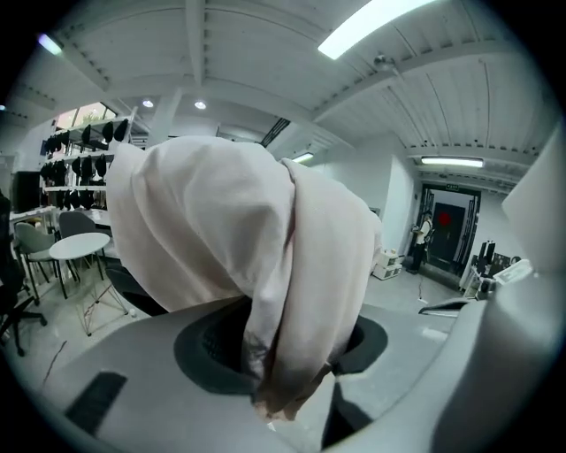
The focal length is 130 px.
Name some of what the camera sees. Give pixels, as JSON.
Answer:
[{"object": "cloth", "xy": [240, 238]}]

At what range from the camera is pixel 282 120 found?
375.4cm

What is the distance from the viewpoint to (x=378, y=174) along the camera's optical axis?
2184 mm

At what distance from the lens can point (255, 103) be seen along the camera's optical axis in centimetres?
171.7

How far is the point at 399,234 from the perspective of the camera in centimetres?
264.8

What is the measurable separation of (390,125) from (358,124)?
1.996 ft

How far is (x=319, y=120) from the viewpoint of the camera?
6.644ft

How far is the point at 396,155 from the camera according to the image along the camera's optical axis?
78.11 inches

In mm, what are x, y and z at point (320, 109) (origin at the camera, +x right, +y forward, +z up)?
(656, 1851, 2066)

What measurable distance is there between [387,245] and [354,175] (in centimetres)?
173.6

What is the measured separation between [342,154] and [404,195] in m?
1.803

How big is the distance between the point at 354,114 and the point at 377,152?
0.897 metres

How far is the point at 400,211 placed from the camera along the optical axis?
2423mm

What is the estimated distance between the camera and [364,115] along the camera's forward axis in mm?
1719

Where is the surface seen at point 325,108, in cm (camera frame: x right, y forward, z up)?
(70.9, 173.2, 197.0)
